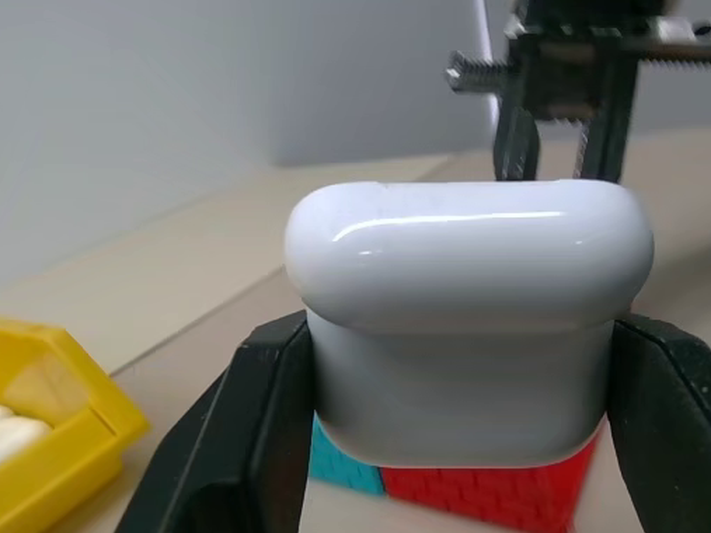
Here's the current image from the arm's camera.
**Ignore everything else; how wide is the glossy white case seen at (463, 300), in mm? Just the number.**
45

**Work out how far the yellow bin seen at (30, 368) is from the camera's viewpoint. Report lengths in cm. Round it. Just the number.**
27

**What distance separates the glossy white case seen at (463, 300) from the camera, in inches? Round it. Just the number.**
3

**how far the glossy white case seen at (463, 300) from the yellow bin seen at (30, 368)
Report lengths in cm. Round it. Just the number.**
28

